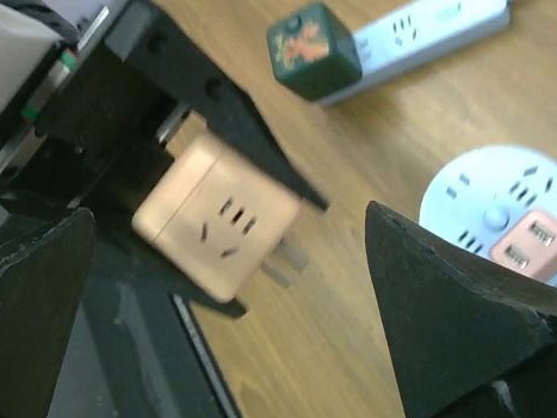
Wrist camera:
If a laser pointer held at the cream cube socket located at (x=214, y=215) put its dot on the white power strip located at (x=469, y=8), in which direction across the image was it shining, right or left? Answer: Right
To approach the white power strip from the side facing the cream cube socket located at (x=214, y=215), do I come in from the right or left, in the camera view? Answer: Left
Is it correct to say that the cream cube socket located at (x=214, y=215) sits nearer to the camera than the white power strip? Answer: Yes
